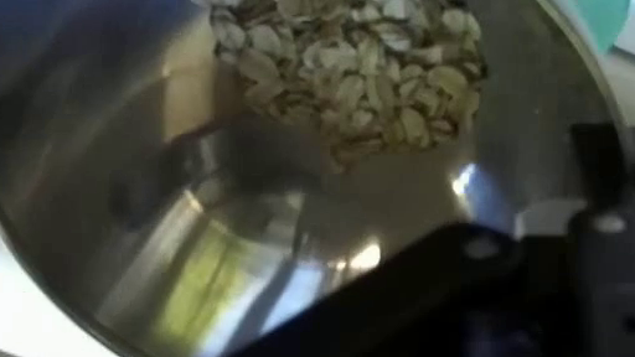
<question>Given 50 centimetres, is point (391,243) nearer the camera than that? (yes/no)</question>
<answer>Yes.</answer>
